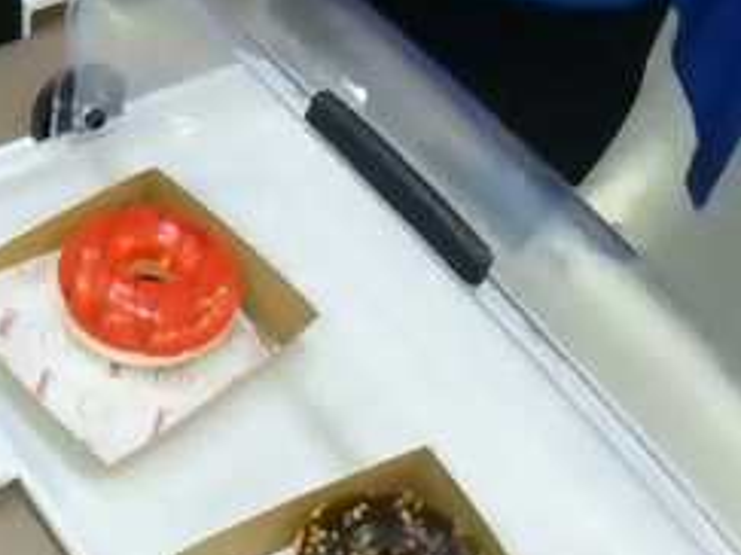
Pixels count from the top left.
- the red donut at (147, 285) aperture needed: 9 cm
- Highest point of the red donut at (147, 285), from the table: 5 cm
